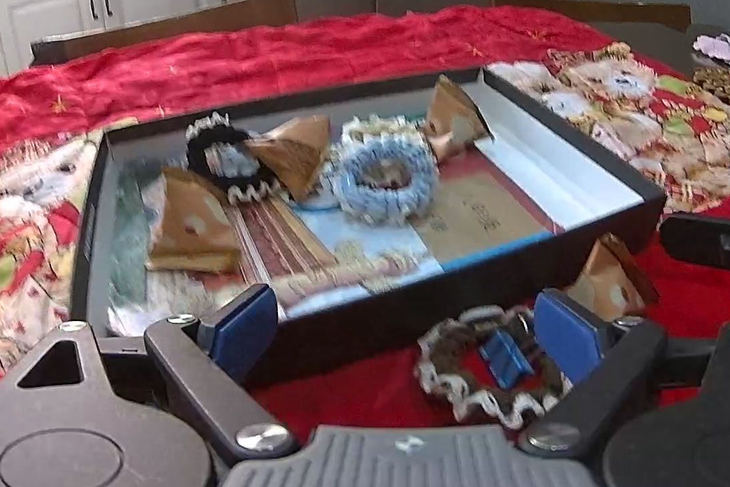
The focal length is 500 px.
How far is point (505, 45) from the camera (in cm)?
58.9
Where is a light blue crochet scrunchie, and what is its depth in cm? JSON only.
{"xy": [370, 204], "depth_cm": 28.9}
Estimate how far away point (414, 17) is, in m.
0.671
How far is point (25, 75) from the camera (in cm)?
46.9
